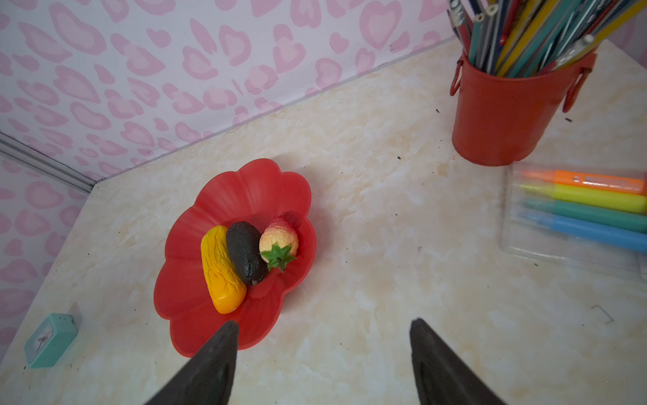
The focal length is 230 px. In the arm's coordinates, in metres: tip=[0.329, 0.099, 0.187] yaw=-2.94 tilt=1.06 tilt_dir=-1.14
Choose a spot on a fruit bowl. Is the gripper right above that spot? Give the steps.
Fruit bowl: pixel (254, 194)
Going straight down, the gripper lands at: (383, 343)
Gap right in the picture ≈ -0.174 m
Gap up in the picture ≈ 0.201 m
Picture right, in the arm's axes = (cos(yaw), sin(yaw)) = (cos(-2.94), sin(-2.94)) = (-0.980, -0.200)
Picture up, in the arm's axes = (-sin(yaw), cos(yaw)) = (0.200, -0.980)
Move = gap right × picture right + gap up × picture up = -0.174 × (-0.980, -0.200) + 0.201 × (0.200, -0.980) = (0.211, -0.162) m
Target = tip + move = (0.329, 0.099) + (0.211, -0.162) = (0.540, -0.063) m
Distance to move = √(0.211² + (-0.162)²) = 0.266 m
Lined up (within 0.02 m)? 0.266 ≥ 0.02, so no
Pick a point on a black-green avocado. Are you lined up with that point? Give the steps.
Black-green avocado: pixel (243, 235)
Going straight down, the gripper lands at: (383, 343)
Gap right in the picture ≈ -0.158 m
Gap up in the picture ≈ 0.118 m
Picture right, in the arm's axes = (cos(yaw), sin(yaw)) = (cos(-2.94), sin(-2.94)) = (-0.980, -0.200)
Picture up, in the arm's axes = (-sin(yaw), cos(yaw)) = (0.200, -0.980)
Move = gap right × picture right + gap up × picture up = -0.158 × (-0.980, -0.200) + 0.118 × (0.200, -0.980) = (0.178, -0.084) m
Target = tip + move = (0.329, 0.099) + (0.178, -0.084) = (0.507, 0.015) m
Distance to move = √(0.178² + (-0.084)²) = 0.197 m
Lined up (within 0.02 m)? 0.197 ≥ 0.02, so no
